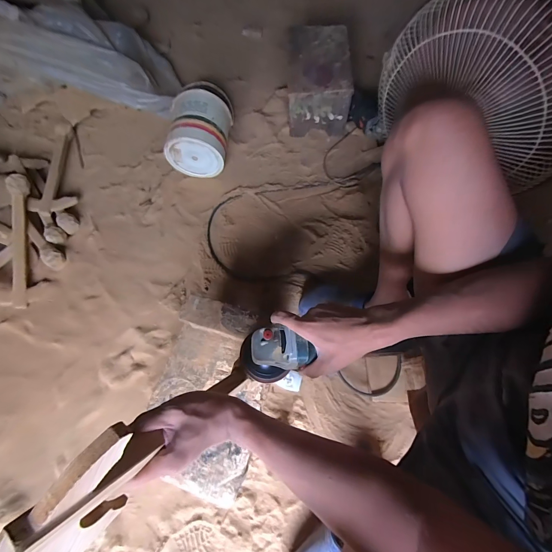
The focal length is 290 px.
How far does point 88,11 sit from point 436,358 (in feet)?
4.867

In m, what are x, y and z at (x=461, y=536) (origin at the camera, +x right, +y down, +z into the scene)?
(0.157, 0.221, 0.243)

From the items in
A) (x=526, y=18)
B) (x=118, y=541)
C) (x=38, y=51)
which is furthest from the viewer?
(x=38, y=51)

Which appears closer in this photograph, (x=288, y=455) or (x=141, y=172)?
(x=288, y=455)

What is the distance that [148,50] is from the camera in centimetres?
99.8

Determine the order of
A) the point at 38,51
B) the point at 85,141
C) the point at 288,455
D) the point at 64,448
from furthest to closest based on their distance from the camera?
the point at 85,141
the point at 38,51
the point at 64,448
the point at 288,455

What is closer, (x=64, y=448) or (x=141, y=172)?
(x=64, y=448)

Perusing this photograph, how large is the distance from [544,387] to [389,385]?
0.433 m

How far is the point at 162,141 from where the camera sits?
0.986m

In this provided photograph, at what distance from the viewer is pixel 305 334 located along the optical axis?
15.83 inches

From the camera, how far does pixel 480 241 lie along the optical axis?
368 millimetres

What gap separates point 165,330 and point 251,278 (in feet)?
0.882

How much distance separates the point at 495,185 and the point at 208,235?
702 mm

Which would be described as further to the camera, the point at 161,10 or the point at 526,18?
the point at 161,10

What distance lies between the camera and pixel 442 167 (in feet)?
1.152

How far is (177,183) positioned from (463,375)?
92.1cm

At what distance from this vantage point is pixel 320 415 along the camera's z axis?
65.8 centimetres

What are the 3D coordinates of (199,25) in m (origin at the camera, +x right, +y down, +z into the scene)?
(-0.300, -0.989, 1.127)

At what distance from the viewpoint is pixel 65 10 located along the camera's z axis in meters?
0.841

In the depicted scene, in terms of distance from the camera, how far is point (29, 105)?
982 mm

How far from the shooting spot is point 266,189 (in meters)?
0.920

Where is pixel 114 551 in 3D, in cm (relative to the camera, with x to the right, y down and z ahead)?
(-32.7, 55.8, 57.9)

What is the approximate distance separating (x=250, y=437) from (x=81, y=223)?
0.853m
